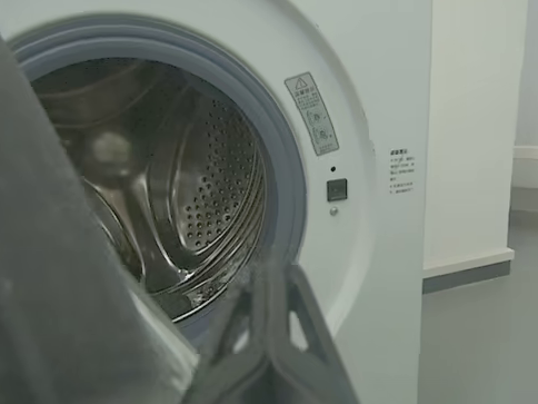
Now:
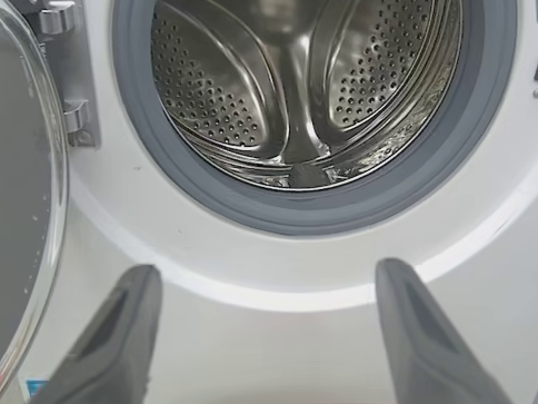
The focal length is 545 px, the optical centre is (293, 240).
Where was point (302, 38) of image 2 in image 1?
[140, 178]
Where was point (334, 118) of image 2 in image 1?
[186, 244]
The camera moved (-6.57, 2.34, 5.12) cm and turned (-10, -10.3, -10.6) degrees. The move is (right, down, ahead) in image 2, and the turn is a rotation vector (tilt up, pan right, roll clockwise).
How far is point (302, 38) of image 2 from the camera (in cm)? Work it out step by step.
Match in image 1: (140, 178)
Lens distortion: small
Without the rotation = (140, 178) rotated by (10, 10.3, 10.6) degrees = (260, 64)
Disparity in x = 260 - 302 = -42 px
Pixels from centre = 260 - 293 = -33 px
Depth = (focal length * move right - pixels from centre * move ahead) / disparity = (545 * (-6.57) - (-33) * 5.12) / (-42) = (-3580.65 - (-168.96)) / (-42) = -3411.69 / (-42) = 81.2 cm
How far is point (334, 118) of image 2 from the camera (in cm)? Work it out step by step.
Match in image 1: (186, 244)
Lens distortion: small
Without the rotation = (186, 244) rotated by (10, 10.3, 10.6) degrees = (294, 138)
Disparity in x = 294 - 334 = -40 px
Pixels from centre = 294 - 293 = 1 px
Depth = (focal length * move right - pixels from centre * move ahead) / disparity = (545 * (-6.57) - 1 * 5.12) / (-40) = (-3580.65 - 5.12) / (-40) = -3585.77 / (-40) = 89.6 cm
